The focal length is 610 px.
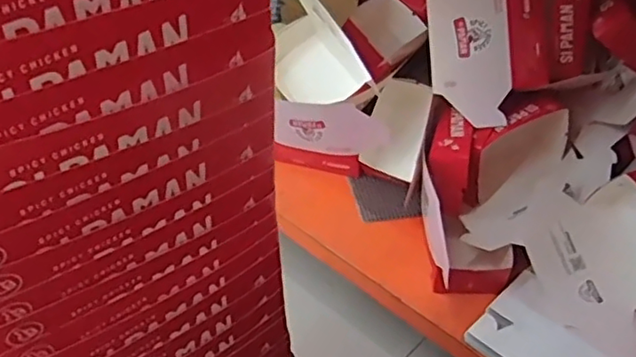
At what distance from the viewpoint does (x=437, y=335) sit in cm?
87.4

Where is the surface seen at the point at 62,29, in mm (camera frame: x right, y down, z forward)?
(-95, -56, 233)

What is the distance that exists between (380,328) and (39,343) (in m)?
0.821

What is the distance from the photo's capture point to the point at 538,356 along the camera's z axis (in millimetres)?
806

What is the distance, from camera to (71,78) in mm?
246

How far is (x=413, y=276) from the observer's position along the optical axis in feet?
3.100

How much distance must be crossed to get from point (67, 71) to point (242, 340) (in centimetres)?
24.9

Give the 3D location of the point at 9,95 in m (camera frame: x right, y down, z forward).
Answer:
(-0.115, -0.031, 0.235)

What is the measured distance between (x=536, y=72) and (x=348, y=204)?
37.6 cm

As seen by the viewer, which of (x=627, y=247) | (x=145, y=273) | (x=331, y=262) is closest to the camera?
(x=145, y=273)

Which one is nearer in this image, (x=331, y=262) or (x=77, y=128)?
(x=77, y=128)

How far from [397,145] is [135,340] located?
2.463 feet

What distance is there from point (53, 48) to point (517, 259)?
0.792 metres

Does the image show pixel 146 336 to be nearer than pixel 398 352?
Yes

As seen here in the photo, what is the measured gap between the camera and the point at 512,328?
2.751 feet

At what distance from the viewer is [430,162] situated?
92.6 centimetres

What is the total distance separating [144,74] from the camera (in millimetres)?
267

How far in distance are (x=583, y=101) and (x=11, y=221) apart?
981 mm

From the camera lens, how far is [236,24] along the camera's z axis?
11.14 inches

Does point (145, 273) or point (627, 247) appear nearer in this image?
point (145, 273)

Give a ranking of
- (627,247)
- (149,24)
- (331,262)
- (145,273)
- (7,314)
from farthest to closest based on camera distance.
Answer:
(331,262), (627,247), (145,273), (7,314), (149,24)

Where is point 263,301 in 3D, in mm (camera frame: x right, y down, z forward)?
(-37, 84, 421)

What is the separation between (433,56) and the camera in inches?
37.26
